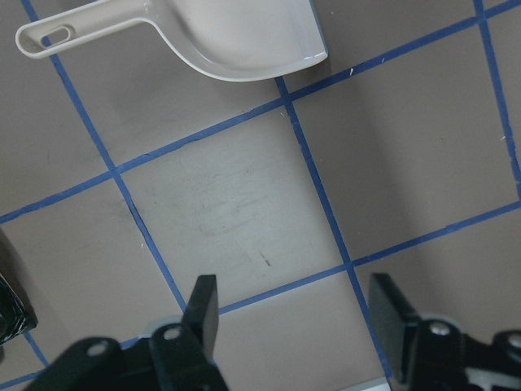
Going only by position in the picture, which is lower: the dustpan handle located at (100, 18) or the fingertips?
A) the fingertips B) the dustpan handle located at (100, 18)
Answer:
A)
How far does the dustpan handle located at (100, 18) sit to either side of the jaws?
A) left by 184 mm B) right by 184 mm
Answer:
A)
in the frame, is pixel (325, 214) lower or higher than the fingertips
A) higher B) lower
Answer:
A)
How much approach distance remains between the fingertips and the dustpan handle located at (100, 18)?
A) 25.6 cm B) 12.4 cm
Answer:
A)
